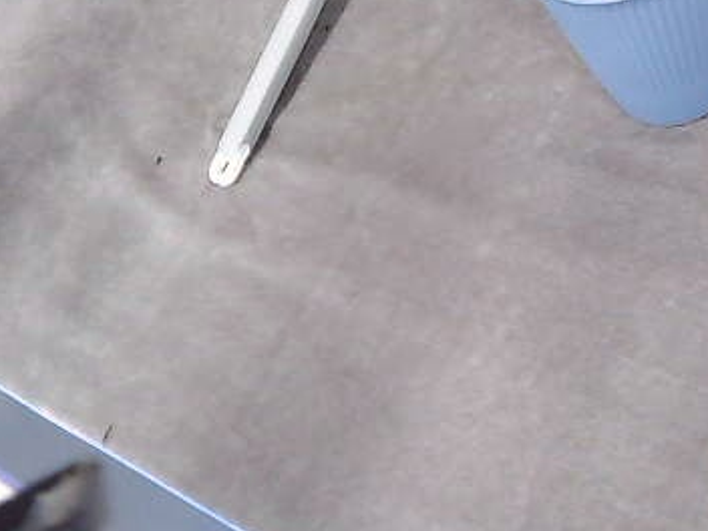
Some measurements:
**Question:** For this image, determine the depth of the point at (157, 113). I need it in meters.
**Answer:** Roughly 0.543 m from the viewpoint.

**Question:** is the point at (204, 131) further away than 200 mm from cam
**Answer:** yes

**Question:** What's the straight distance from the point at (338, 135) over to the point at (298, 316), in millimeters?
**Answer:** About 99 mm.

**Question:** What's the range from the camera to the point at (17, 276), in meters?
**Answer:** That's 0.547 m.

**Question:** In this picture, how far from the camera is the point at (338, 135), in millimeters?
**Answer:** It's 473 mm away.

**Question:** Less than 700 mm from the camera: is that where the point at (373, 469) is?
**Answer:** yes

